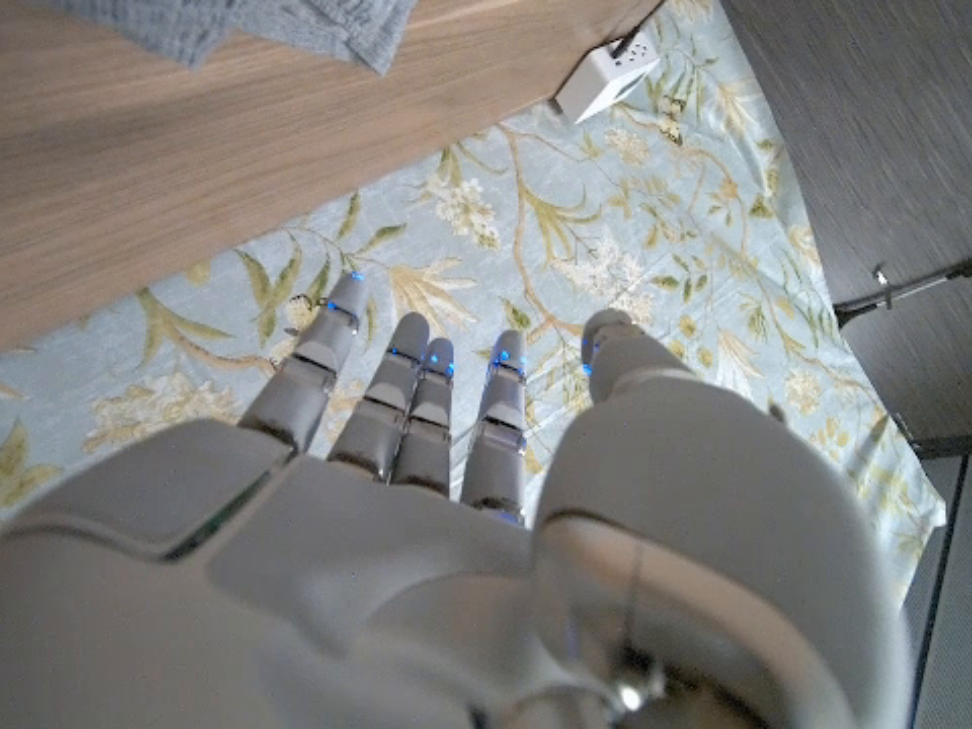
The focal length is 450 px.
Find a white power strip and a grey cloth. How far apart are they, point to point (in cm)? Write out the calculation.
White power strip: at (604, 79), depth: about 56.5 cm
Grey cloth: at (343, 29), depth: about 26.3 cm
Gap in the image plane: about 29.5 cm
Depth gap = 56.5 - 26.3 = 30.2 cm
Straight-line distance = sqrt(gap in the image plane^2 + depth gap^2) = sqrt(29.5^2 + 30.2^2) = 42.2 cm
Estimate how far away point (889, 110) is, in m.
1.338
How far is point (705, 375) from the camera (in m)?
0.605
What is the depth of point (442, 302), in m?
0.463
